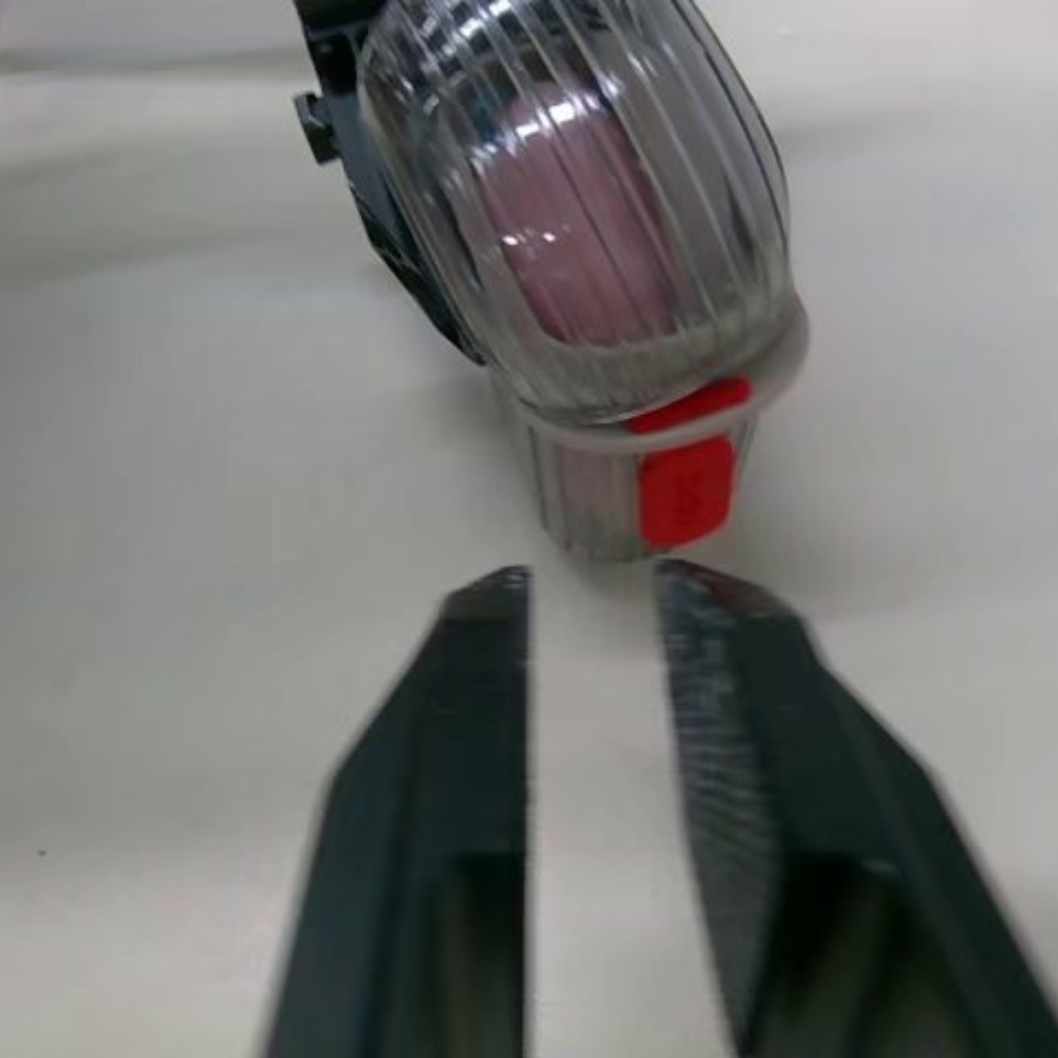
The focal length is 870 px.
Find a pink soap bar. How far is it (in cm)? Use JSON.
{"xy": [580, 241], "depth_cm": 11.7}
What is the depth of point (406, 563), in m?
0.185
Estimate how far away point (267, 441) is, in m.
0.208
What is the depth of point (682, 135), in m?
0.114
